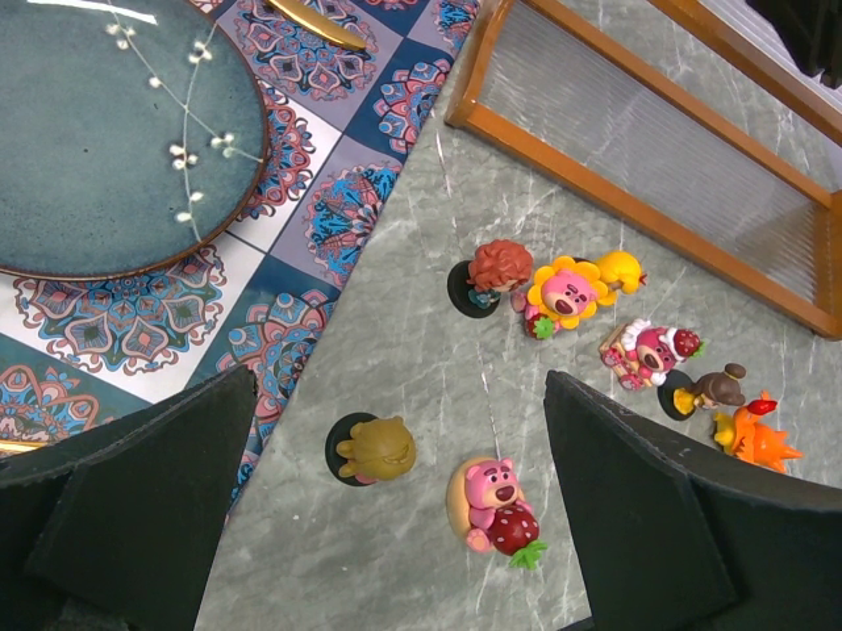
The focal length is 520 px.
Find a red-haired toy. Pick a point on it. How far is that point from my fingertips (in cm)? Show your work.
Where the fingertips would meet: pixel (398, 380), depth ~ 14.9 cm
Red-haired toy: pixel (497, 270), depth ~ 35.4 cm
Ahead = object depth - fingertip depth = 35.4 - 14.9 = 20.5 cm
Right of the fingertips ~ 6.0 cm
Down from the fingertips ~ -5.1 cm
Straight-line distance = sqrt(ahead**2 + right**2 + down**2) = sqrt(20.5**2 + 6.0**2 + (-5.1)**2) = 22.0 cm
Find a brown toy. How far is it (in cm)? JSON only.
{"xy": [370, 450], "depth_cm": 29.0}
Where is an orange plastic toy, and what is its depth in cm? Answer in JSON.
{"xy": [746, 439], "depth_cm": 44.2}
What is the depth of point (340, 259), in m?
0.359
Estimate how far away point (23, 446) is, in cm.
26.4
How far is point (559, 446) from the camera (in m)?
0.131
